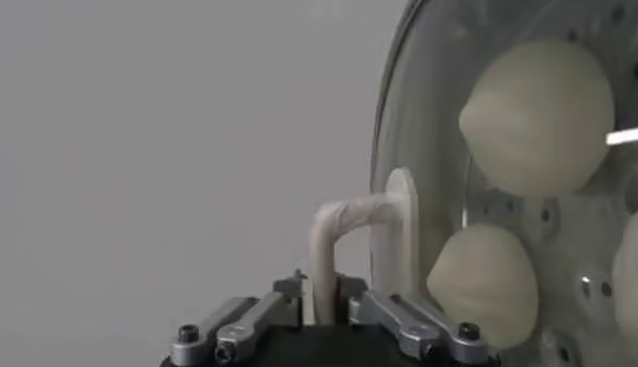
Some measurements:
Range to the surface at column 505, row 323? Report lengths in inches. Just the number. 9.6
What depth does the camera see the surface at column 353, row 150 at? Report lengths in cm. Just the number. 52.1
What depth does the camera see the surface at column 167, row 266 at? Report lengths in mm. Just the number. 466
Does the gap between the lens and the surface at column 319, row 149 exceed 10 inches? yes
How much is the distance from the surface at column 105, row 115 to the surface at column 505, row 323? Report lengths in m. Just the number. 0.450
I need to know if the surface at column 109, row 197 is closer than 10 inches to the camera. no
